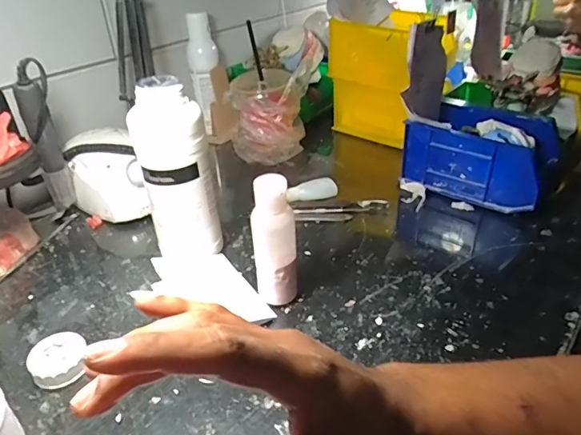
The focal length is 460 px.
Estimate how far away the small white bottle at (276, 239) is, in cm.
40.5
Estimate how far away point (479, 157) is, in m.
0.531
